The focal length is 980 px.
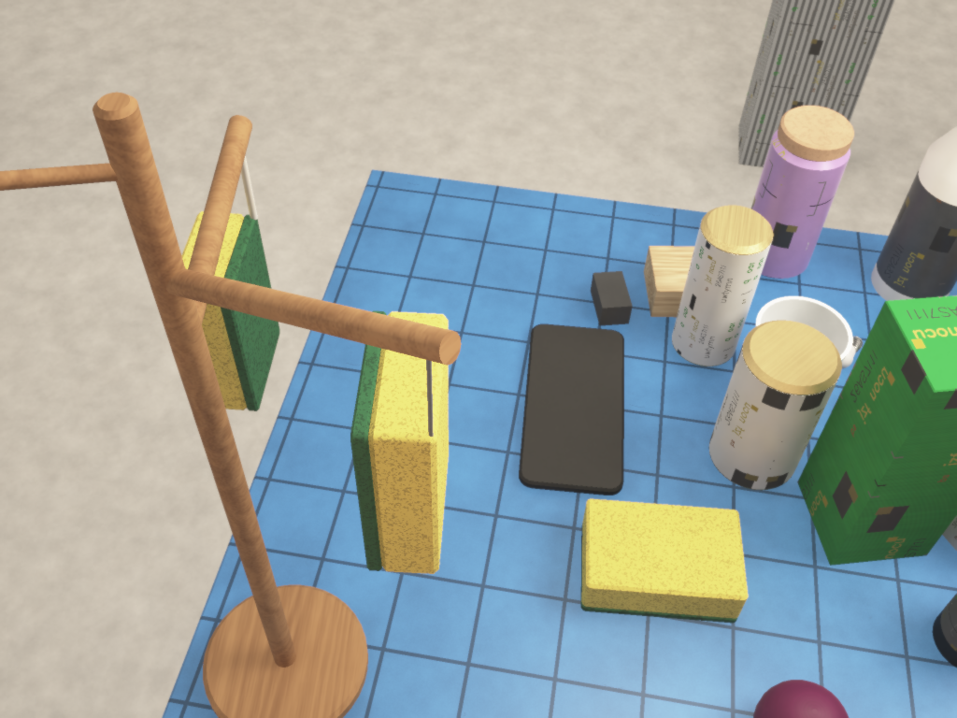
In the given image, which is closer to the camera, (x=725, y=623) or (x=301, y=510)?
(x=725, y=623)

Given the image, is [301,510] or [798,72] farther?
[798,72]

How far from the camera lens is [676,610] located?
655 mm

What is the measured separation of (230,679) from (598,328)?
40.0 cm

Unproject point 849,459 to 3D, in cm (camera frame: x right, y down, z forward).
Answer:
(24.5, 6.6, 65.0)

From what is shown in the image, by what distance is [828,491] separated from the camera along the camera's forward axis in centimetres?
68.6

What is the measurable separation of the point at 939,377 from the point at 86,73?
2.546 m

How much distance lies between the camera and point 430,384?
1.024 ft

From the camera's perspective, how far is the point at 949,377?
21.65 inches

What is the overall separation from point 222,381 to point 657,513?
321 millimetres

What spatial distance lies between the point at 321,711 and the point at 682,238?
0.531 m

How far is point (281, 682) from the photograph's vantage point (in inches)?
24.28

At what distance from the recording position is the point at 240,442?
6.052 ft

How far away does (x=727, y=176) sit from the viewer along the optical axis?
2.383 m

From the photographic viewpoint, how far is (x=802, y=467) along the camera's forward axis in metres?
0.747

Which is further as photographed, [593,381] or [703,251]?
[593,381]

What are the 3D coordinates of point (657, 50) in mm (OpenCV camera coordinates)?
(497, -857, 2733)
